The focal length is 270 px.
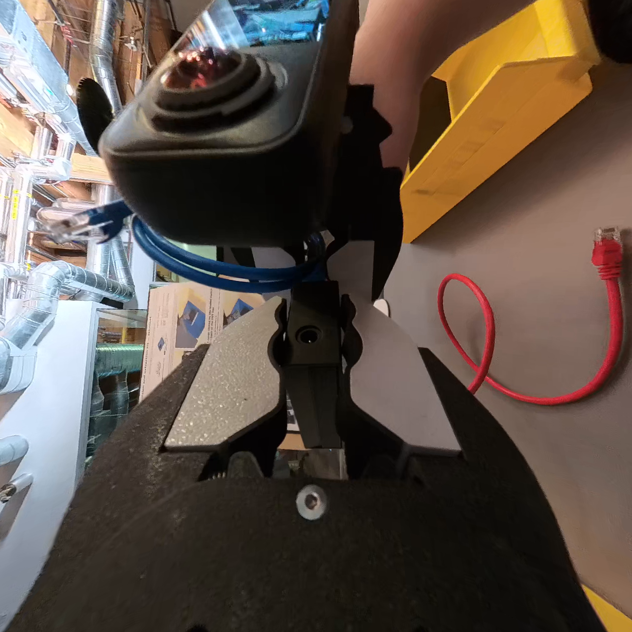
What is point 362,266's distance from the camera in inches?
5.84

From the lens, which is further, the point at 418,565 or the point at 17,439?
the point at 17,439

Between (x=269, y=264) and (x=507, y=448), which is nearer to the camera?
(x=507, y=448)

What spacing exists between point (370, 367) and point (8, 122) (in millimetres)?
3558

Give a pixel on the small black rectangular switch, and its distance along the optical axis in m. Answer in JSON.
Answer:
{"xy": [314, 328], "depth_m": 0.112}

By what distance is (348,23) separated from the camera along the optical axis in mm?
78

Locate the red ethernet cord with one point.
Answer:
(485, 342)

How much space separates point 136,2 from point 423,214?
6.843m

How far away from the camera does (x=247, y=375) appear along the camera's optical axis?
8.1 cm

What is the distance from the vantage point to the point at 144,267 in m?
3.767

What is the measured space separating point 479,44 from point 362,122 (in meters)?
0.383

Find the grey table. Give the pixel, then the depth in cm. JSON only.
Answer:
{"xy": [530, 300], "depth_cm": 26.2}

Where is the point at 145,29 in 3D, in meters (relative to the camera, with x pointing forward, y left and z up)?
(4.110, 2.640, 4.441)

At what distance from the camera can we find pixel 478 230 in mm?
326

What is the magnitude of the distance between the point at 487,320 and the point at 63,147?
3.480 metres

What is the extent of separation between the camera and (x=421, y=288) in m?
0.430

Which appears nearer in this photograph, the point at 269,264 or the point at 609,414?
the point at 269,264

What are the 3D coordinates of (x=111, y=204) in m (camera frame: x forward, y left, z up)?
(0.112, 0.086, 0.047)

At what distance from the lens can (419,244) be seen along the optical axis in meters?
0.440

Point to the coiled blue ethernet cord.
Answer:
(218, 270)

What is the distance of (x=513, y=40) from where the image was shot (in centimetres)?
28.5
